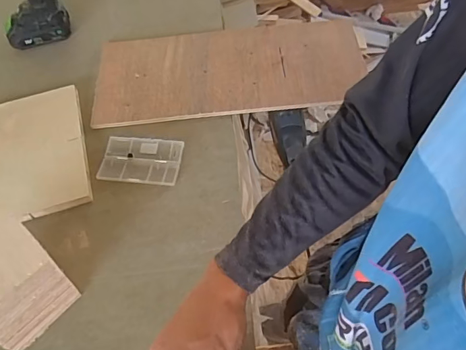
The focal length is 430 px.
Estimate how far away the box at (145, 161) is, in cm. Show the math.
Edge pixels: (103, 157), (181, 164)
Physical size ≈ 12.7 cm
Size in the image = √((181 - 103)² + (164 - 157)²) = 78 px
Depth = focal length × physical size / size in the image = 430 × 12.7 / 78 = 70.0 cm
